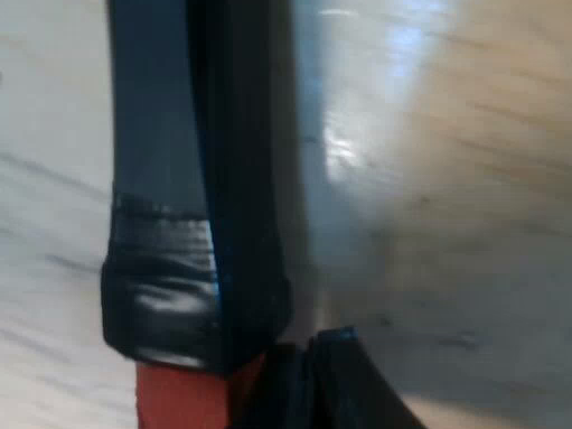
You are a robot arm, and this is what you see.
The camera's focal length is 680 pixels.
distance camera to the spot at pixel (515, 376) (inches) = 4.8
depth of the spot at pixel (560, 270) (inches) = 4.5
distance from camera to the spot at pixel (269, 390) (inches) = 3.8
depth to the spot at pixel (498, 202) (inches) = 4.5
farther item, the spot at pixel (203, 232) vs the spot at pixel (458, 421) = spot at pixel (458, 421)
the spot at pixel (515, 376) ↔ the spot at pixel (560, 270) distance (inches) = 0.9
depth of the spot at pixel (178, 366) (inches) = 4.5
